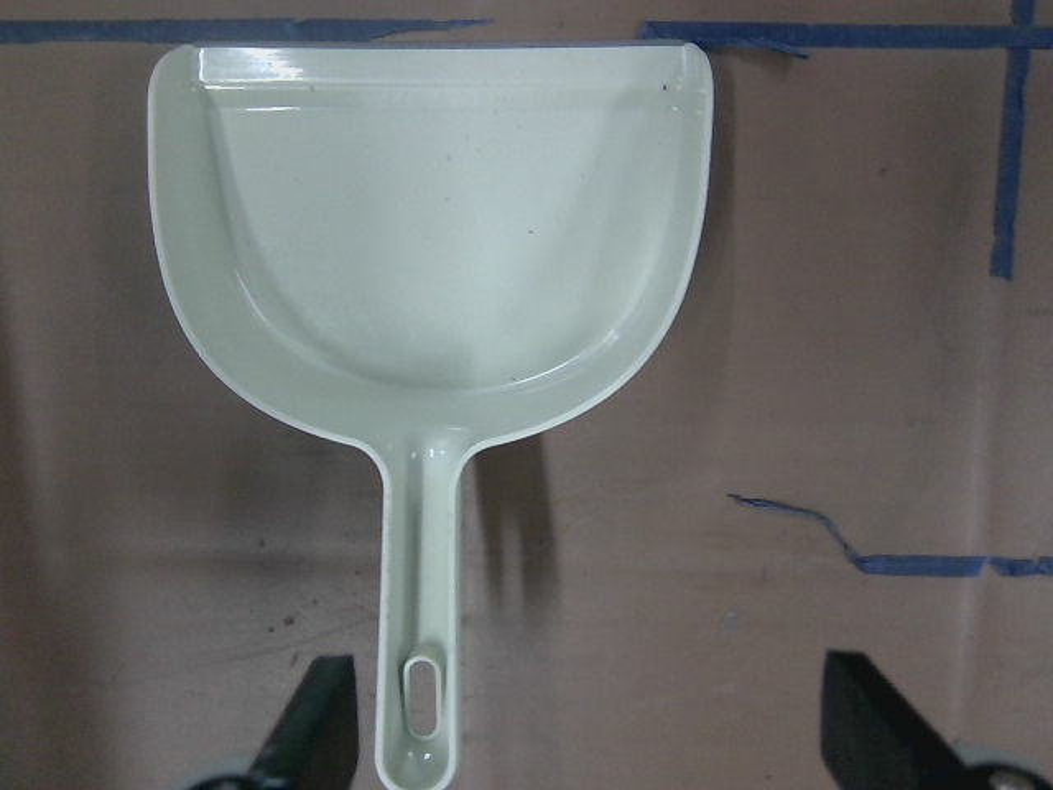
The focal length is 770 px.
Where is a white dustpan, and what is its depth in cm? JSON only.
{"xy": [425, 250], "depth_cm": 34.8}
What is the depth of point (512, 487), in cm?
36.3
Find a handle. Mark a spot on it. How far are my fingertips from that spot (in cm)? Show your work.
Where the fingertips would meet: pixel (586, 670), depth: about 16.0 cm
Handle: pixel (418, 723), depth: about 29.3 cm
Ahead = object depth - fingertip depth = 29.3 - 16.0 = 13.3 cm
Right of the fingertips: about -5.4 cm
Down from the fingertips: about 6.8 cm
Total distance = sqrt(ahead^2 + right^2 + down^2) = sqrt(13.3^2 + (-5.4)^2 + 6.8^2) = 15.9 cm
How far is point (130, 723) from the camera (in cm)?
38.1
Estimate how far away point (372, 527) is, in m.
0.367
